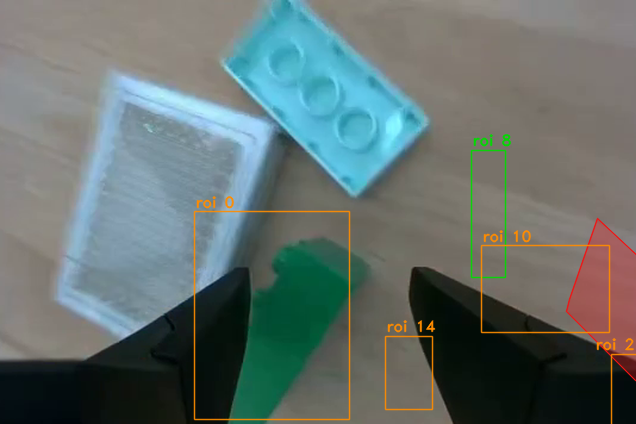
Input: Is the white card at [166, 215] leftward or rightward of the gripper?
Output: Left
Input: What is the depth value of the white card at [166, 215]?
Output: 14 centimetres
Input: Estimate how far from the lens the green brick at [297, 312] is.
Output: 11 centimetres
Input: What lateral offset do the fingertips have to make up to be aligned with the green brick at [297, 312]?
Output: 1 centimetre to the left
